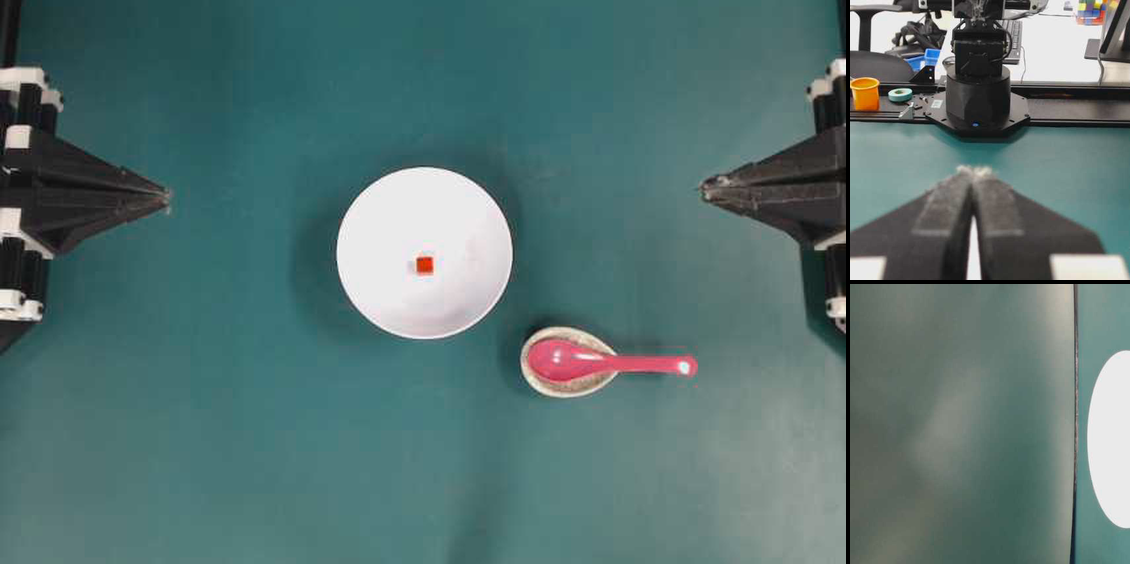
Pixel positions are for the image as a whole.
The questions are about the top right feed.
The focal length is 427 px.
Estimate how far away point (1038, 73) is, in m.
1.136
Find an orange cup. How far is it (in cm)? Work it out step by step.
Position in the image: (864, 94)
Opposite edges: (852, 94), (879, 94)
Apparent size = 879 − 852 = 27 px
Physical size ≈ 5.4 cm
Distance = focal length × physical size / apparent size = 427 × 5.4 / 27 = 85.4 cm
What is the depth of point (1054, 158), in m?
0.743
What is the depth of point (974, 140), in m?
0.795
